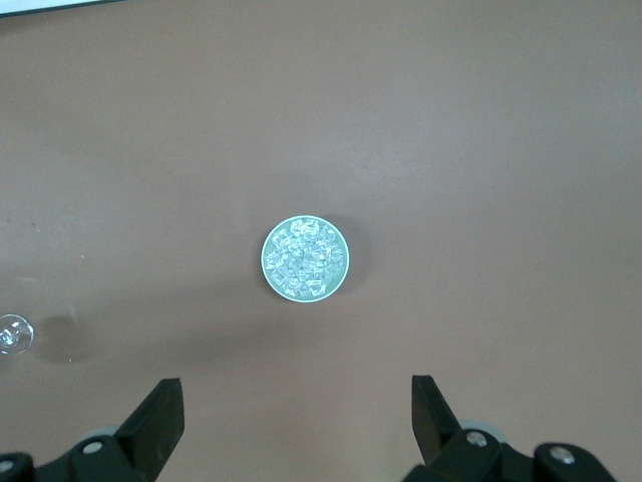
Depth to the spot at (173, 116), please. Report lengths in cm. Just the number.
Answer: 62.4
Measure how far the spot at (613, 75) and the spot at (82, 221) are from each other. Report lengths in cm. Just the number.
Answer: 90.2
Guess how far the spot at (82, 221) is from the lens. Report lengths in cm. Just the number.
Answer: 63.6
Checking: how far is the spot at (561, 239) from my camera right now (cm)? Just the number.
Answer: 64.9
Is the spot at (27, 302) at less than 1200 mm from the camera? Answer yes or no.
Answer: yes
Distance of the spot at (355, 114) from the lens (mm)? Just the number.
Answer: 628
